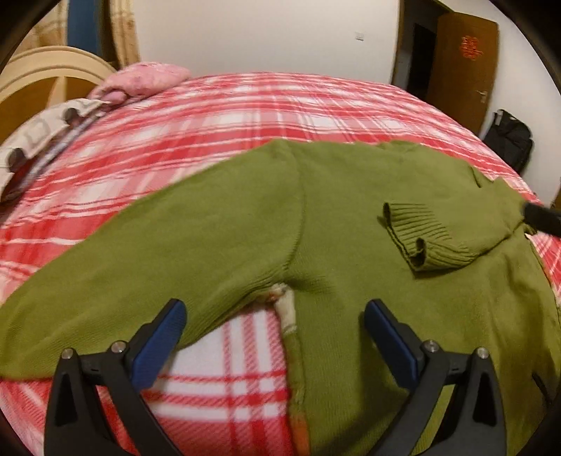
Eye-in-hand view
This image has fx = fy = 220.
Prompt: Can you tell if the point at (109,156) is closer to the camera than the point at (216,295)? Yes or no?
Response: No

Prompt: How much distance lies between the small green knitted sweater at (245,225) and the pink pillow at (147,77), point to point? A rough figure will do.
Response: 99 centimeters

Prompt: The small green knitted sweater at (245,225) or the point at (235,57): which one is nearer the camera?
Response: The small green knitted sweater at (245,225)

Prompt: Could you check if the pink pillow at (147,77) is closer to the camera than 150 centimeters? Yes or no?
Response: Yes

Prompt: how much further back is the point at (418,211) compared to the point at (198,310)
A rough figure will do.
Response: 5 centimeters

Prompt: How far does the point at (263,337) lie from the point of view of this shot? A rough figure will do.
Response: 11 centimeters

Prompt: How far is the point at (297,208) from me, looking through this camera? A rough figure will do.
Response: 16 centimeters

